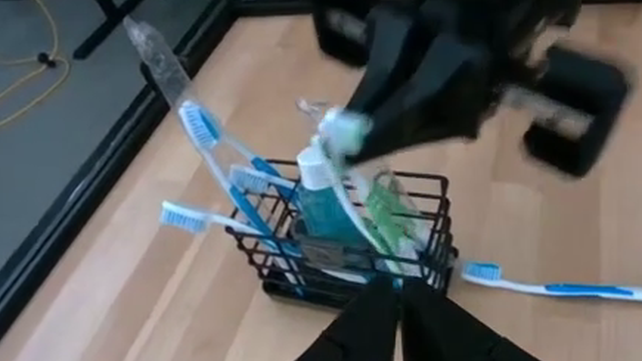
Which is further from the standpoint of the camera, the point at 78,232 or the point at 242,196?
the point at 78,232

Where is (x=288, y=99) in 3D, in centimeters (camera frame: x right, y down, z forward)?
(-4.0, -10.2, 61.9)

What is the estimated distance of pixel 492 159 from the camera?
0.467 metres

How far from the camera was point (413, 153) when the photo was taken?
0.500 metres

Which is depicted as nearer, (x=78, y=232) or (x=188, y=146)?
(x=78, y=232)

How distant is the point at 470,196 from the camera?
445 millimetres

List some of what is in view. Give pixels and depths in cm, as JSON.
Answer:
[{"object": "green-white toothbrush", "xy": [346, 198], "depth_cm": 28.7}]

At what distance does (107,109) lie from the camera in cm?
240.5

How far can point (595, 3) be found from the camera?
592mm

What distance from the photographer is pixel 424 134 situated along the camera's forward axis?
235 millimetres

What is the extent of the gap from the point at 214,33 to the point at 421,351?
74.5cm

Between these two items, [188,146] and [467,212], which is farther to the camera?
[188,146]

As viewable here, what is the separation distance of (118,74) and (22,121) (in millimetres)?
528

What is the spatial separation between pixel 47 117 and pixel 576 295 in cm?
269.1

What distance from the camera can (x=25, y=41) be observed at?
317.4 centimetres

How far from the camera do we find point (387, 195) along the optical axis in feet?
1.050

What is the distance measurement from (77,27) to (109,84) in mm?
859

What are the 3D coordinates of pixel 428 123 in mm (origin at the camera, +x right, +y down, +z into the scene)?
(53, -28, 232)
